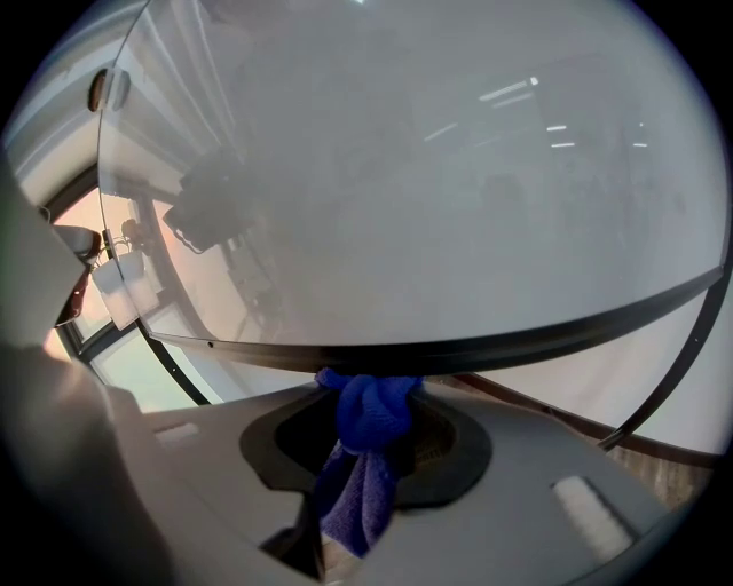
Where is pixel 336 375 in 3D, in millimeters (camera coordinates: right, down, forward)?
(-19, 50, 95)

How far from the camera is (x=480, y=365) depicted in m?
0.085

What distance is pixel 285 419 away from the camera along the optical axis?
0.054 meters

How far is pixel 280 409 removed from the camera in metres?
0.061

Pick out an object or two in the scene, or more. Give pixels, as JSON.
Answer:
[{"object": "blue cloth", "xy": [357, 505]}]

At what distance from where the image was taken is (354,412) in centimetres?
8.1

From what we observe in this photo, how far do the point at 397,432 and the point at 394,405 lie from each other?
0.015 meters

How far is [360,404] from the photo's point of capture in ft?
0.267

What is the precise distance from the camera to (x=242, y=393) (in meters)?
0.579

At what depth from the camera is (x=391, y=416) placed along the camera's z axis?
0.075 m

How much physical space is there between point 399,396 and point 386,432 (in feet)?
0.064

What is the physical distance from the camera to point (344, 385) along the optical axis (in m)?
0.092

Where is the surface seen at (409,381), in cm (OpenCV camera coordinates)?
(2.3, 5.1, 9.0)

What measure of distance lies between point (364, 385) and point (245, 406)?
0.195 feet

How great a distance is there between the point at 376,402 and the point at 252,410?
0.188ft
